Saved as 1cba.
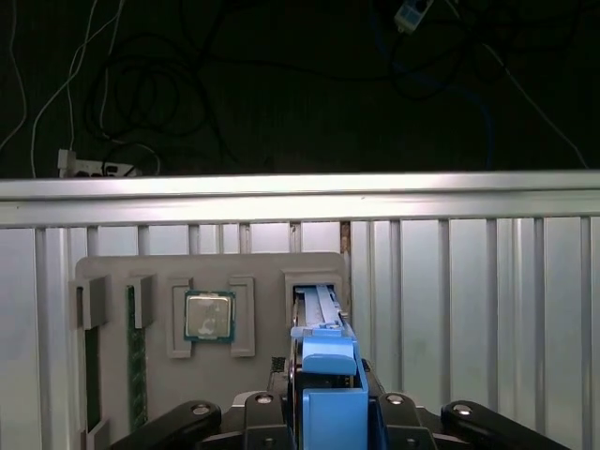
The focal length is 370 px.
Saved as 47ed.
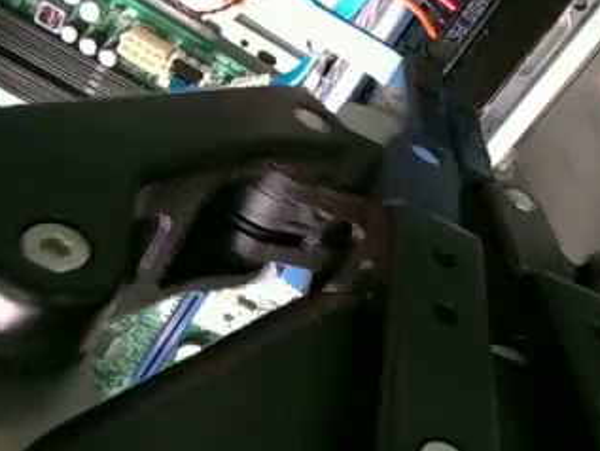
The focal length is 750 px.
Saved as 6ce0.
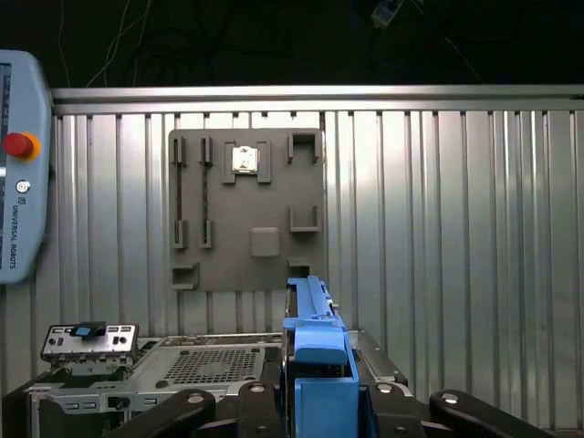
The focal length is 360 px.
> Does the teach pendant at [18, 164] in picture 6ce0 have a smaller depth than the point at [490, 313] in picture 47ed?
no
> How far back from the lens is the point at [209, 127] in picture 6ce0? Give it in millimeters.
489 millimetres
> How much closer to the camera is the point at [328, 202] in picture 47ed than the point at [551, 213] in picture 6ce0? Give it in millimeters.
393 millimetres
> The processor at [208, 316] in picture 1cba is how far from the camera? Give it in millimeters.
272 millimetres
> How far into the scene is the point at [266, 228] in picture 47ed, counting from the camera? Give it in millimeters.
112 millimetres
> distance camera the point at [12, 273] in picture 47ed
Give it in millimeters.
71 millimetres
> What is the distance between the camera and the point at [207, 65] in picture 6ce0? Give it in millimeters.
1304 millimetres
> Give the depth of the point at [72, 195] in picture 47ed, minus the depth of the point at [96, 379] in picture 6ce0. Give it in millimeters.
-268 millimetres
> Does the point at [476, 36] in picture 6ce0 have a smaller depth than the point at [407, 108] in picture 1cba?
no
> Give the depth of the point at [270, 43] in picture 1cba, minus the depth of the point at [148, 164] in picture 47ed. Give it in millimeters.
1024 millimetres
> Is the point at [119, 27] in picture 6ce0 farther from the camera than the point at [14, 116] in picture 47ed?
yes
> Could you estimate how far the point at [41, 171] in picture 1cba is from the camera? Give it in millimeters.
1105 millimetres
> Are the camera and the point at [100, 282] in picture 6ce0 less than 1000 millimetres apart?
yes
